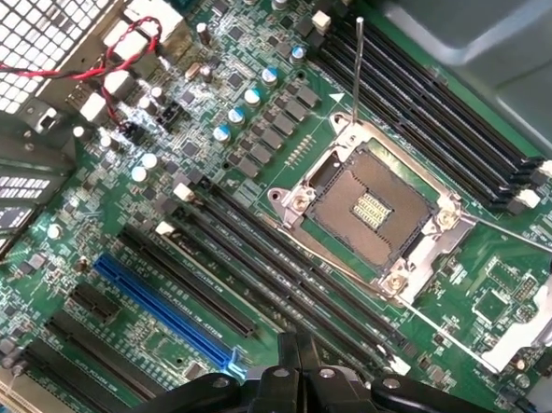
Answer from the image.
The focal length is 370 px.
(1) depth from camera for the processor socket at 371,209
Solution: Approximately 0.213 m
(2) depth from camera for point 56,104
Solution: Approximately 0.182 m
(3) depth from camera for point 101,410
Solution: Approximately 0.194 m
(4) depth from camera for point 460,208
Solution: Approximately 0.211 m
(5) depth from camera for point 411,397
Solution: Approximately 0.094 m
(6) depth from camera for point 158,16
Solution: Approximately 0.175 m
